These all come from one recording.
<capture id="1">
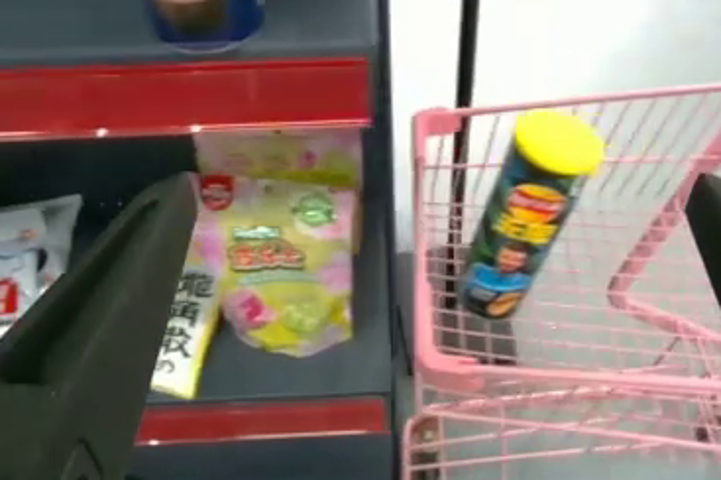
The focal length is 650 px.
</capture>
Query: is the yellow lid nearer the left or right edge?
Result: right
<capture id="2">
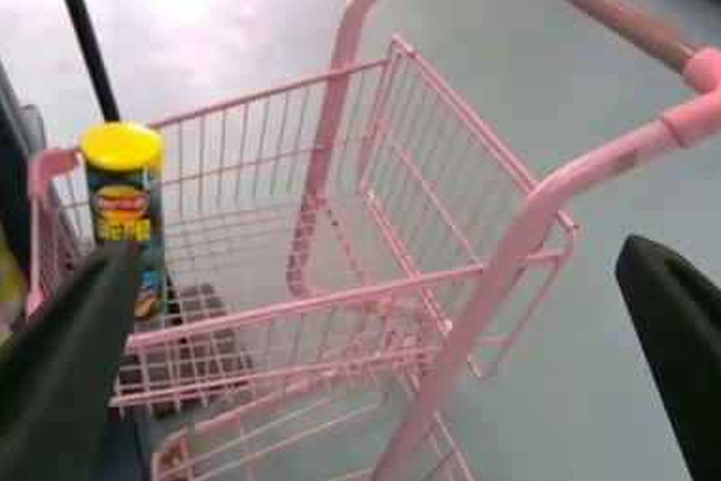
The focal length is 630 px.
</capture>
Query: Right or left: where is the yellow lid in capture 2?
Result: left
